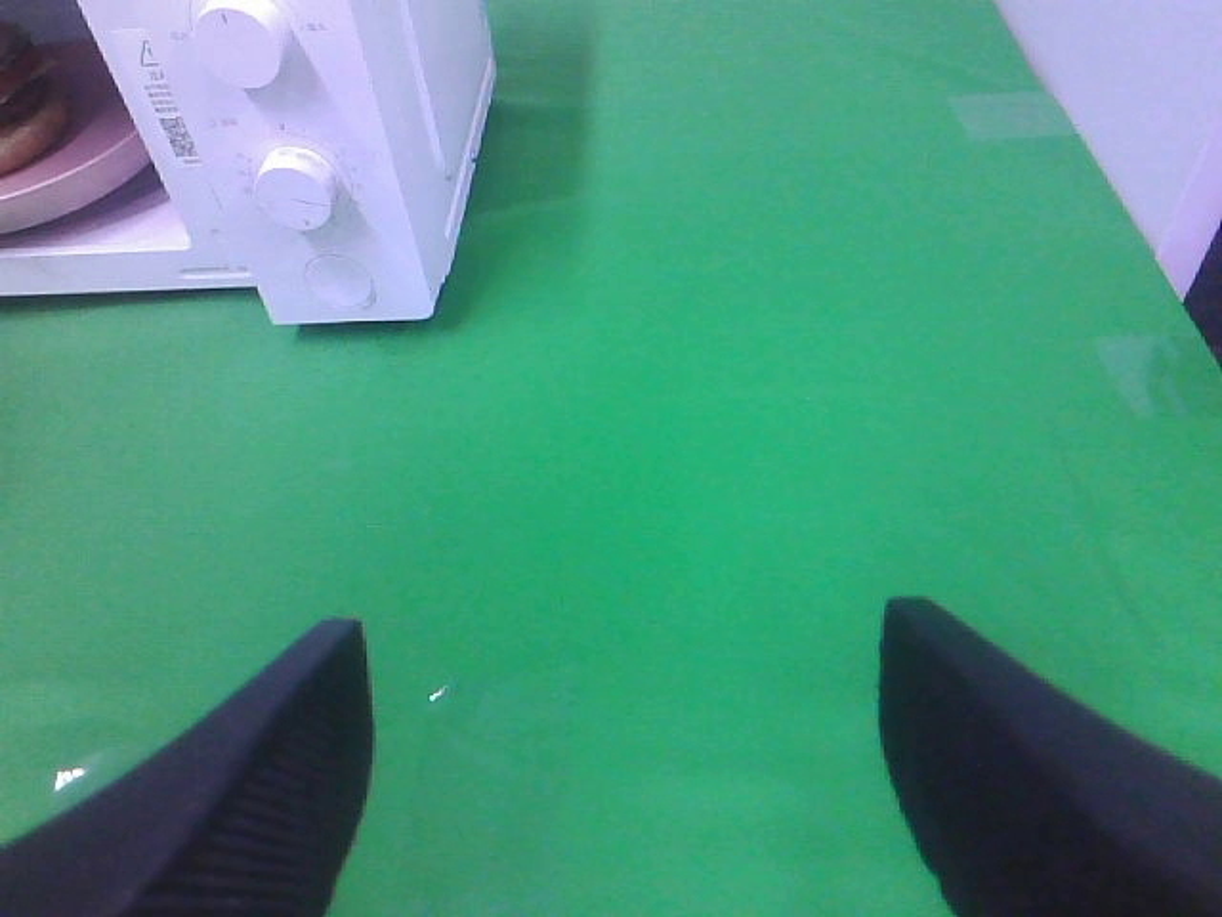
Q1. Based on the photo, is the round button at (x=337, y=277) too wide to grip with fingers that open to 0.7 inches?
Options: No | Yes
A1. Yes

Q2. which direction in depth does the burger travel to get to the knob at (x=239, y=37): farther from the camera or closer to it?
Options: closer | farther
A2. closer

Q3. The knob: which way does the burger have to move to get there, right or left?
Options: left | right
A3. right

Q4. Tell me whether the round button needs to go down or up in the image to reach the burger.
Options: down | up
A4. up

